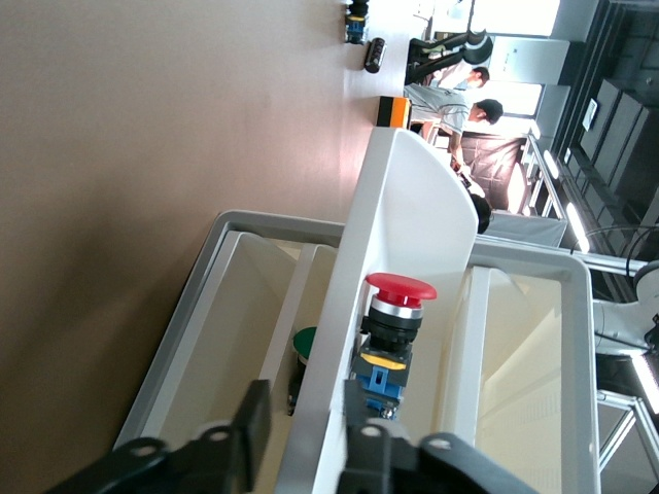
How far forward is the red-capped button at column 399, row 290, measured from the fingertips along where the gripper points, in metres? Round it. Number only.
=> 0.04
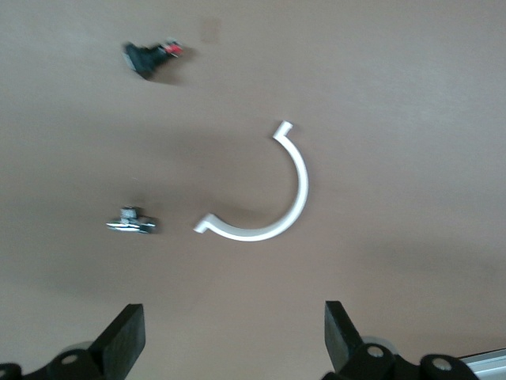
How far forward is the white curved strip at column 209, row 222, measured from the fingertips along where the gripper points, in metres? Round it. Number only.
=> 0.26
